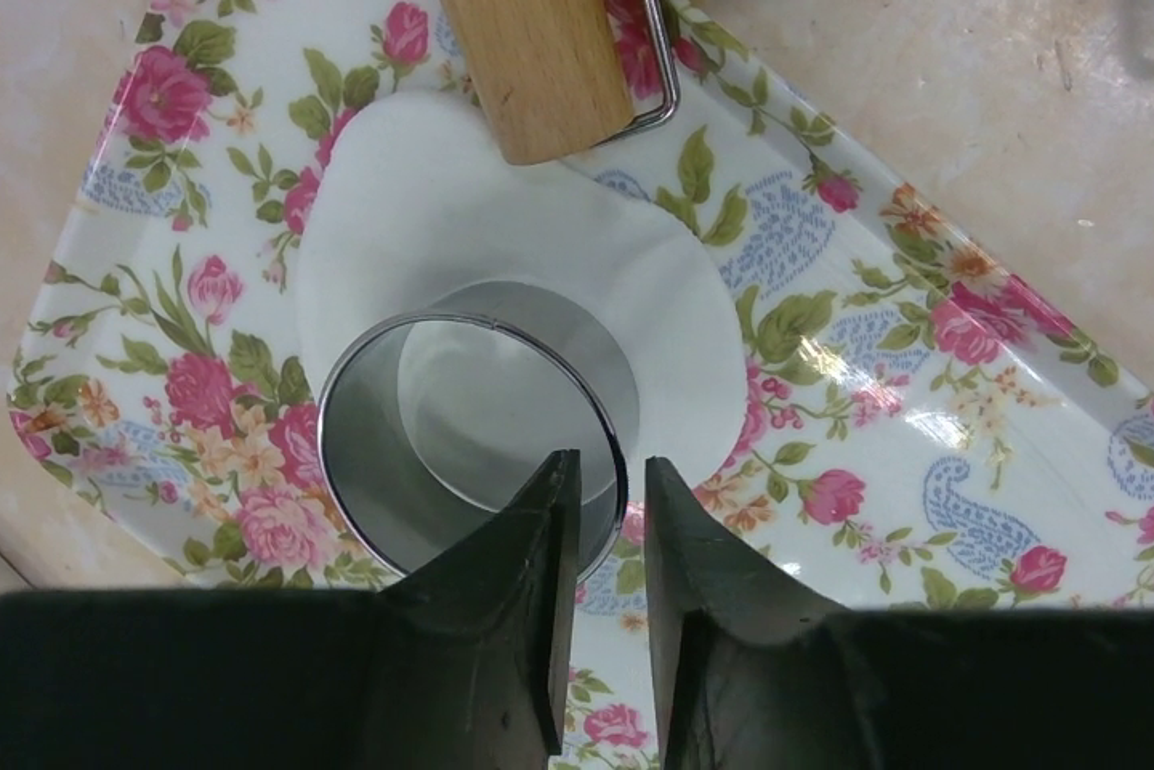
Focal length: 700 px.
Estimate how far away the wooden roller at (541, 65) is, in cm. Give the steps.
Physical size ~ 2.8 cm
Edges: (477, 86), (613, 43)
Size in the image = sqrt((613 - 477)**2 + (86 - 43)**2) = 143 px
Distance = focal length * physical size / size in the image = 700 * 2.8 / 143 = 13.7 cm
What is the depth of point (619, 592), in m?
0.200
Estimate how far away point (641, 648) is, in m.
0.204
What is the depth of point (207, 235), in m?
0.192
